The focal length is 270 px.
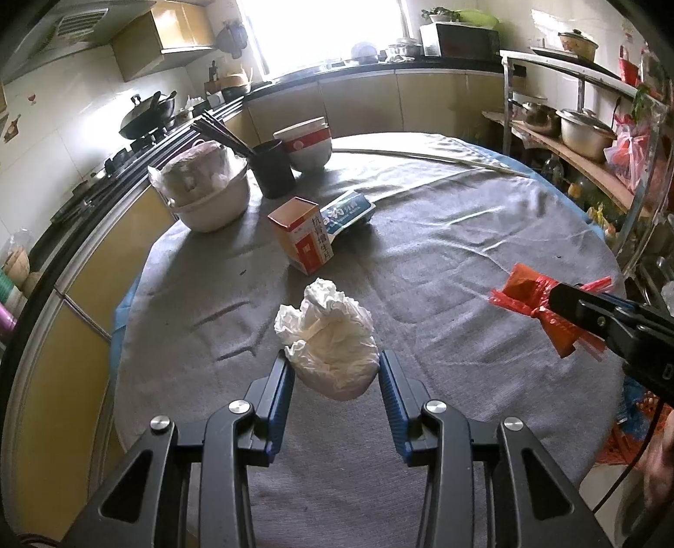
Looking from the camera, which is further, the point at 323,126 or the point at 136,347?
the point at 323,126

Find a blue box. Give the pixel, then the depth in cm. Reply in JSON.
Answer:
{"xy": [349, 210], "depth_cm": 35.4}

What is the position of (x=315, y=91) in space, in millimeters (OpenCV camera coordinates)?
(-118, -1028, 1243)

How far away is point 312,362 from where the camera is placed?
0.103m

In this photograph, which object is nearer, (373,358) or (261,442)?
(261,442)

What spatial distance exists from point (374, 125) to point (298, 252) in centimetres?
136.8

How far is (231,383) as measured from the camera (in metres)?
0.251

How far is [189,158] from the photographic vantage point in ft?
1.248

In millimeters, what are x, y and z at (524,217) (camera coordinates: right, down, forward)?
(292, -92, 335)

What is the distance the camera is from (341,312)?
0.108m

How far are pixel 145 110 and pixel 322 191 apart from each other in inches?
37.05

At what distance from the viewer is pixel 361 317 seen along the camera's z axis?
11.4 cm

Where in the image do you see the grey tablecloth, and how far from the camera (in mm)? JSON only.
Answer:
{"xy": [442, 251], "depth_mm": 319}

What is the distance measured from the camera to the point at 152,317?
34.6 centimetres

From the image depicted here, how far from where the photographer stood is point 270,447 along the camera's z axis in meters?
0.066

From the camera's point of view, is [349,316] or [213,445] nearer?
[213,445]

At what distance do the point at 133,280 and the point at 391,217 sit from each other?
1.969ft

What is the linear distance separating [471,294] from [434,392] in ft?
0.392

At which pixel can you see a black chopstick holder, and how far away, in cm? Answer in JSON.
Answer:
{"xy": [273, 169], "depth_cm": 47.6}

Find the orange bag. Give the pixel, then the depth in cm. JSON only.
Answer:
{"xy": [529, 295], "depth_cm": 13.3}

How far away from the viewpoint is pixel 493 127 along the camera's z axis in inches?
48.96
